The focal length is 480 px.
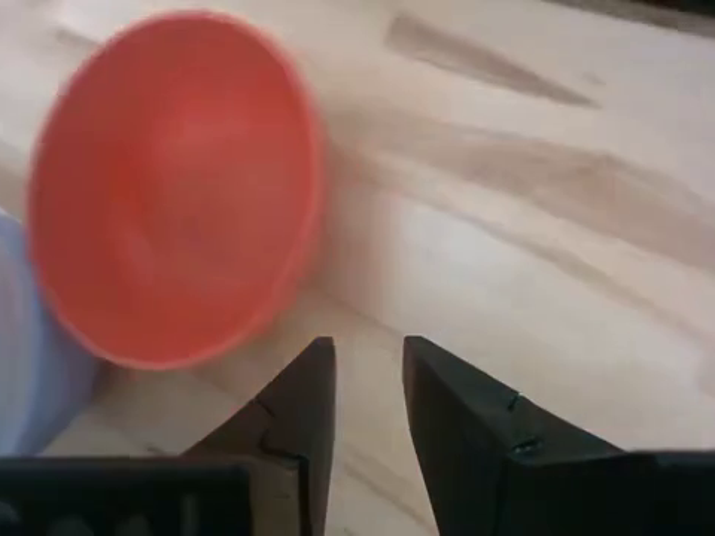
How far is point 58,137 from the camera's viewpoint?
0.219 m

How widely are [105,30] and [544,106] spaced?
27.4 cm

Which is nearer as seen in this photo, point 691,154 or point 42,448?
point 691,154

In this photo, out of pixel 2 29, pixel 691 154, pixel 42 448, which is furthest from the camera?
pixel 2 29

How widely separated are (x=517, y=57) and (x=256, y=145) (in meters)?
0.133

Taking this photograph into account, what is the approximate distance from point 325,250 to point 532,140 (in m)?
0.109

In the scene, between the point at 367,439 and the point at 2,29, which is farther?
the point at 2,29

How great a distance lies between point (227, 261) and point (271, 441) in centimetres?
20.9

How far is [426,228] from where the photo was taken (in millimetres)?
233

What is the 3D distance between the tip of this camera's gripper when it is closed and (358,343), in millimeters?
129

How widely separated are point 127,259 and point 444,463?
0.227 m

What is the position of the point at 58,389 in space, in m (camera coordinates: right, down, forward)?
(-0.144, 0.059, 0.221)

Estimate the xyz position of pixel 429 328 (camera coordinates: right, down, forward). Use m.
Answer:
(0.033, 0.028, 0.229)

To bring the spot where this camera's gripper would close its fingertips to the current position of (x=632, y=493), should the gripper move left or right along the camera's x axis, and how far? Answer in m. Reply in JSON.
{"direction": "right", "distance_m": 0.020}

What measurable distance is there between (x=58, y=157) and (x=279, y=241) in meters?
0.114

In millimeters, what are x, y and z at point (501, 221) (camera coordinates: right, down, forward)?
(64, -21, 223)

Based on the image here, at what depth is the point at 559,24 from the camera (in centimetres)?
22.3

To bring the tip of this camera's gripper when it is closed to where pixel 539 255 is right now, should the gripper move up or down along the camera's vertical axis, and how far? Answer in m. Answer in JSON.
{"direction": "up", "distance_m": 0.025}

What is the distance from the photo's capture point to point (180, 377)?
0.265m

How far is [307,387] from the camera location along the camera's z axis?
0.254 feet

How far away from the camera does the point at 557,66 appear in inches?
8.74

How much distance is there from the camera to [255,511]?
0.036 m

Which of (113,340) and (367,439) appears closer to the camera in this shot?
(113,340)

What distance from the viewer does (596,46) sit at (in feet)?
0.716

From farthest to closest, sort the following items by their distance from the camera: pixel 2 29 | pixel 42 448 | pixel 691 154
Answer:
pixel 2 29, pixel 42 448, pixel 691 154

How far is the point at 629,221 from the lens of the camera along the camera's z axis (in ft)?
0.686

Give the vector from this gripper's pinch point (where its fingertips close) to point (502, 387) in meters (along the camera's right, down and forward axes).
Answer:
(0.021, 0.000, -0.030)
